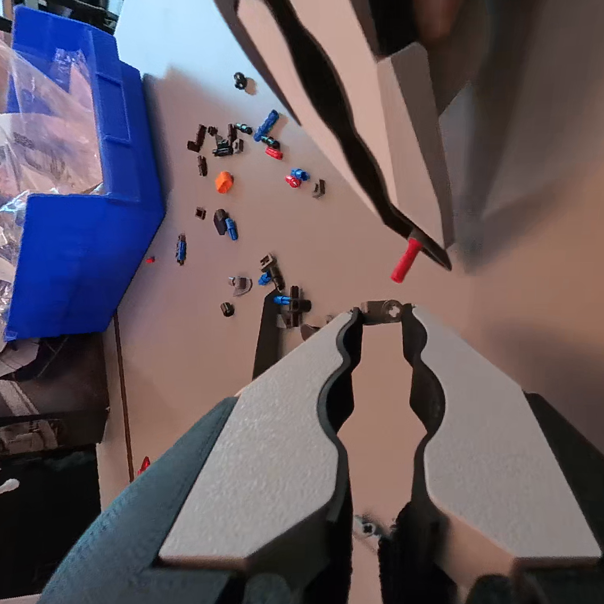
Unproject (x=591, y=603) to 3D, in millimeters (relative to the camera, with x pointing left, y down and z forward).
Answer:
(-38, 40, 46)

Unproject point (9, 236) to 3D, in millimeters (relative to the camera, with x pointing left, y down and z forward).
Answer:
(249, -50, 451)

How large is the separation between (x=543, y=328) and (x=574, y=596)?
103 mm

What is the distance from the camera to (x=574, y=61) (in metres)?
0.14

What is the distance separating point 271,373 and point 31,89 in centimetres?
51.0

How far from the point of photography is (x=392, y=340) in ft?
0.64

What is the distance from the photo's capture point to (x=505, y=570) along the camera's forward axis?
0.05 metres

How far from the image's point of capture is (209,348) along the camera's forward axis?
1.184 ft

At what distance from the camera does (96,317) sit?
0.60 meters

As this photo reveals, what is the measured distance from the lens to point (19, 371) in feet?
1.93

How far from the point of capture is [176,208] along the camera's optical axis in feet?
1.43

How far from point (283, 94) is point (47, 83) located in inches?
15.32

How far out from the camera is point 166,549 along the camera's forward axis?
65 mm

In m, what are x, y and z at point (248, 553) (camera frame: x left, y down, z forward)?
(0.007, 0.038, 0.062)

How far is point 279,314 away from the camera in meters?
0.27
